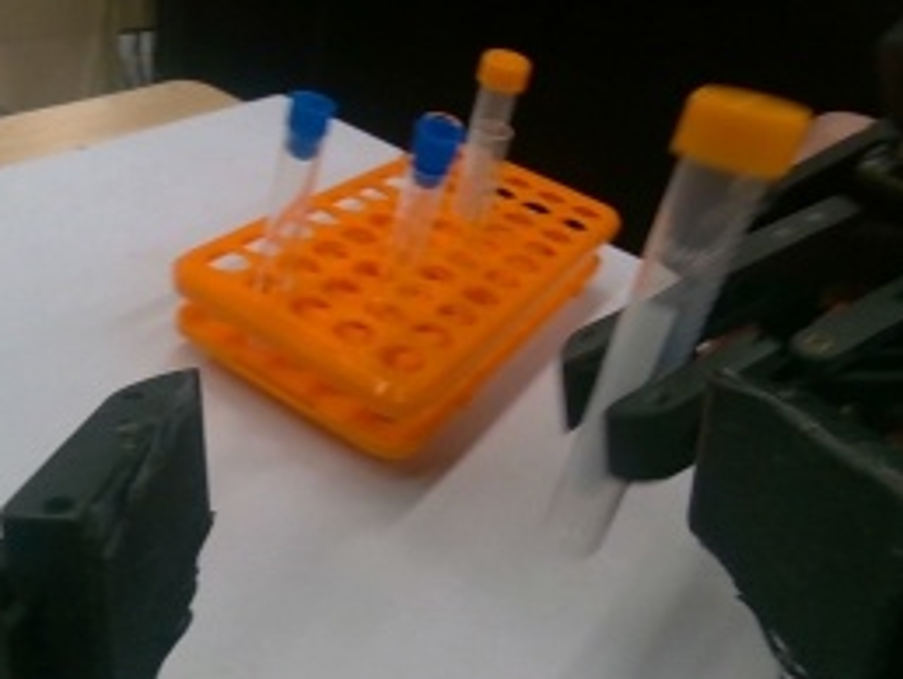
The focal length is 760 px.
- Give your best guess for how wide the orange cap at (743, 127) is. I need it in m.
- 0.020 meters.
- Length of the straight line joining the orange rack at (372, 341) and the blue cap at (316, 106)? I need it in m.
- 0.088 meters.
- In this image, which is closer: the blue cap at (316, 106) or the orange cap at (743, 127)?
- The orange cap.
